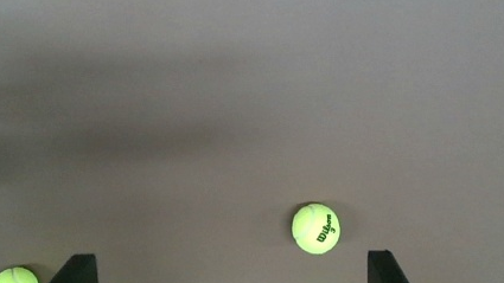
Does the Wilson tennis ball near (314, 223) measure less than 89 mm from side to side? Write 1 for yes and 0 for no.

1

